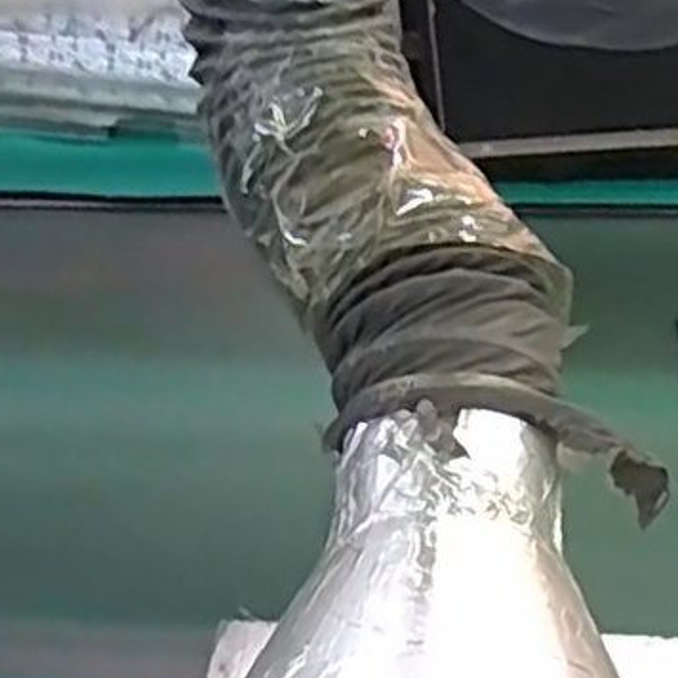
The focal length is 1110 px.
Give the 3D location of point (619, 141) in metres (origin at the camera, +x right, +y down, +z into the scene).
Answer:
(0.185, -0.128, 0.746)

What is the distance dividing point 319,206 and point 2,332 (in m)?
0.535

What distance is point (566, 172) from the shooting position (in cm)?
75.6

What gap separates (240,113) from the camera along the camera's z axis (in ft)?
1.412

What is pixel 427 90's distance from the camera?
722mm

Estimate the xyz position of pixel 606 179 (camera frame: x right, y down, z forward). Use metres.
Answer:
(0.180, -0.105, 0.757)

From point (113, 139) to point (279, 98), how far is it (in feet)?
1.509

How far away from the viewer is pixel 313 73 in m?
0.422

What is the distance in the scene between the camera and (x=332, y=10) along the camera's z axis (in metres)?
0.425

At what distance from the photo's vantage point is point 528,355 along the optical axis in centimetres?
36.4

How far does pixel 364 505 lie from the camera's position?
0.344 m

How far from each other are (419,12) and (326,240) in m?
0.348

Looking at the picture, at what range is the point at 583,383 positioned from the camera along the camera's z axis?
601 mm

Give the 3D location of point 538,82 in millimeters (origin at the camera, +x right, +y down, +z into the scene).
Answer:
(129, -162, 737)

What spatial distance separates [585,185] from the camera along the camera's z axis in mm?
751

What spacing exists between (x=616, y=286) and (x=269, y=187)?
1.041ft

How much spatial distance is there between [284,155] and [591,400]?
0.256 meters
